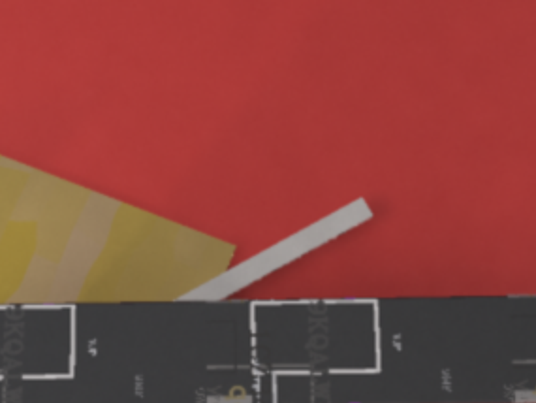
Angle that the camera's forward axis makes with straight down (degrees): 15
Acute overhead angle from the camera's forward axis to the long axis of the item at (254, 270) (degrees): 56
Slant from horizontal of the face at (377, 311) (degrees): 0
